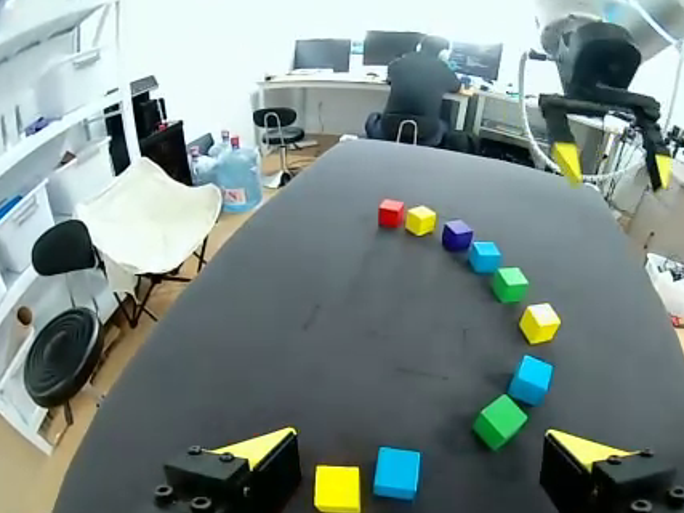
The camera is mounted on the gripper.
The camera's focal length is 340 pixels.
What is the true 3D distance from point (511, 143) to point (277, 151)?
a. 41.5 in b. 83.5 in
b
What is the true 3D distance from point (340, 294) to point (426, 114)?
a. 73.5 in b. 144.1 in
a
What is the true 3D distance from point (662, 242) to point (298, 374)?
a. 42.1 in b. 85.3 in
b
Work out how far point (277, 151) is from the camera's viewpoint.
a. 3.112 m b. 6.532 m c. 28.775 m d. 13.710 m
a
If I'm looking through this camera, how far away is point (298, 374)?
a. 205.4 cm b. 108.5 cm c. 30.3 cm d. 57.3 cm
c
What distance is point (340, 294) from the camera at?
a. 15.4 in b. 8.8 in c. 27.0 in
a
